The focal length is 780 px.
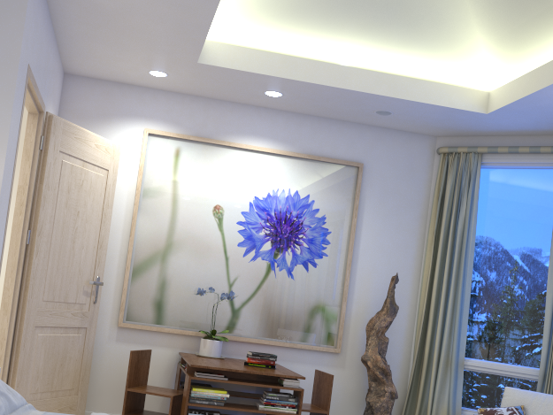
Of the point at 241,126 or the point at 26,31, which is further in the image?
the point at 241,126

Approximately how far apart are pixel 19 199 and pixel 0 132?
1.18m

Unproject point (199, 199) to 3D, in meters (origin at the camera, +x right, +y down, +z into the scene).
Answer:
(-0.57, -0.06, 5.81)

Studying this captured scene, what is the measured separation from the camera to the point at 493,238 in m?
5.95

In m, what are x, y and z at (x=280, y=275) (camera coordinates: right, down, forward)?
(0.03, 0.51, 5.88)

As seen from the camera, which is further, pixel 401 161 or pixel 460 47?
pixel 401 161

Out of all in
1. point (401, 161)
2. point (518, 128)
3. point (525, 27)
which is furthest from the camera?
point (401, 161)

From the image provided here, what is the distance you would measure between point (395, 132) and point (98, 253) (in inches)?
97.0

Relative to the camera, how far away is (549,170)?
19.1 ft

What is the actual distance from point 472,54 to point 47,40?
2.74 m

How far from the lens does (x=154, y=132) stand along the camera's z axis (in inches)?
227

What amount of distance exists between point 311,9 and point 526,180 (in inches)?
83.2

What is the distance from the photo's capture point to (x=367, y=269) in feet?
19.8

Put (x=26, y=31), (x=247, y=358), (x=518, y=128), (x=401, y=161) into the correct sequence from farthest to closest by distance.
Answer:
(x=401, y=161) > (x=518, y=128) > (x=247, y=358) > (x=26, y=31)

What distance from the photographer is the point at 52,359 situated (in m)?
4.95

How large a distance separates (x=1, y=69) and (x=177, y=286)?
8.23ft

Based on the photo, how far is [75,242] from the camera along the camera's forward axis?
5.12m

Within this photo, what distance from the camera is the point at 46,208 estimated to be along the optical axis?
4.79 m

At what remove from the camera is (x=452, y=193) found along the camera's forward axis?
6037 mm

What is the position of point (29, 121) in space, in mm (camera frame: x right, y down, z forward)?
(-1486, -515, 4714)

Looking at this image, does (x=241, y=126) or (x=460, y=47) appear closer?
(x=460, y=47)

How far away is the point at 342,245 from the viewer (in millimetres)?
6003

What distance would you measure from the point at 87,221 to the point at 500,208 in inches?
120
